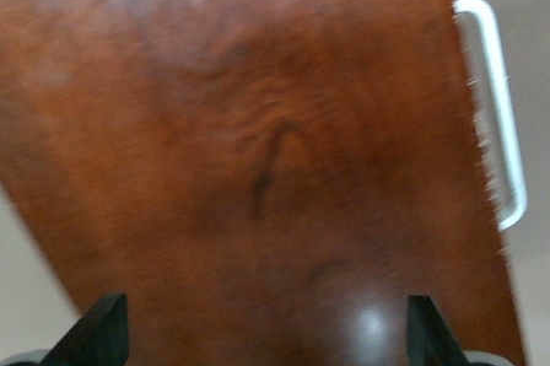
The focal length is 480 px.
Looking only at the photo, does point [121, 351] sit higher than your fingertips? No.
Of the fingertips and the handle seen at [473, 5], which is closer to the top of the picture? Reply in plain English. The handle seen at [473, 5] is closer to the top edge than the fingertips.
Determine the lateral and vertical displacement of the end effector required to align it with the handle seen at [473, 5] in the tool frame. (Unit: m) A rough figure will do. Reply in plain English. To line the gripper up with the handle seen at [473, 5] in its own frame, it should move 0.17 meters right and 0.15 meters up.
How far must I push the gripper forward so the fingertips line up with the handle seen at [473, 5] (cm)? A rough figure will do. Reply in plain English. Measured along the approach axis, the fingertips are short of the handle seen at [473, 5] by 29 centimeters.
